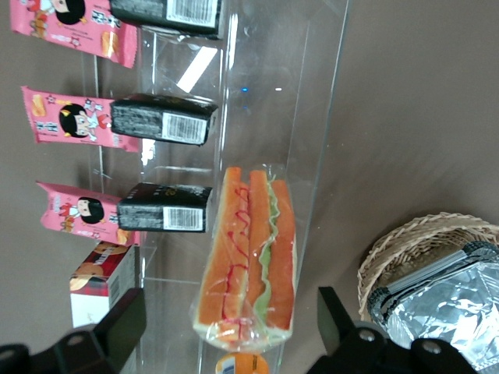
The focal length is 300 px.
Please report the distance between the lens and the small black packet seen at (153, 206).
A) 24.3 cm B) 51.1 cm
A) 24.3 cm

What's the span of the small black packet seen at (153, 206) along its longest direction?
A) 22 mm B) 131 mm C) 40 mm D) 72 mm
D) 72 mm

